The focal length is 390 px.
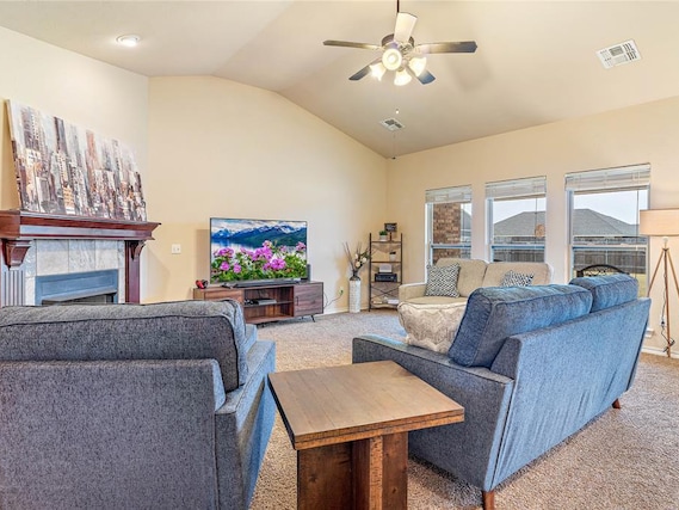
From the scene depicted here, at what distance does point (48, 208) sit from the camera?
10.6 ft

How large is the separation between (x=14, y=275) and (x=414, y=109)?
15.0 ft

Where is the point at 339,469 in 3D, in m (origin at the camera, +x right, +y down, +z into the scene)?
(0.00, 0.83, 1.53)

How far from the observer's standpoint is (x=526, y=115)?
475 centimetres

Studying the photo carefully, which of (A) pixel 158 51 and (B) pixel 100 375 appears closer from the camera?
(B) pixel 100 375

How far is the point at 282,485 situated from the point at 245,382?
74 cm

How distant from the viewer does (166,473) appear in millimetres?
1326

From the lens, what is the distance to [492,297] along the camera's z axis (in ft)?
5.42

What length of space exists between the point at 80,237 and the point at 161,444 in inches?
112

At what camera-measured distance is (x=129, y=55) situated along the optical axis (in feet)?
13.0

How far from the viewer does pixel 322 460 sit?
4.96 ft

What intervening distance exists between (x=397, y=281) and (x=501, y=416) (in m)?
5.25

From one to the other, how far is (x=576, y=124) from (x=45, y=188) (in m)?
5.40

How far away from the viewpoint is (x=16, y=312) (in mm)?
1360

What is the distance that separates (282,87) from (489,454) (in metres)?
5.23

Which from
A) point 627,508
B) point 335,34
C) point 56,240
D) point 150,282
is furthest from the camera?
point 150,282

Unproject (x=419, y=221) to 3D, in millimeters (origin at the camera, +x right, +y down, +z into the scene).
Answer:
(1345, -559, 6545)

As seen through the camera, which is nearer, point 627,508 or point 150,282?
point 627,508

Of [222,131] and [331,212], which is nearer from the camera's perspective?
[222,131]

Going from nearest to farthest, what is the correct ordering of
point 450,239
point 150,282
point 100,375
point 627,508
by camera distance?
1. point 100,375
2. point 627,508
3. point 150,282
4. point 450,239

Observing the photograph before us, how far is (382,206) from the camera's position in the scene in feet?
23.3

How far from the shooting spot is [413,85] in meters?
4.73

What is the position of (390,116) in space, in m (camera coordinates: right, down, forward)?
(0.73, -1.95, 5.54)
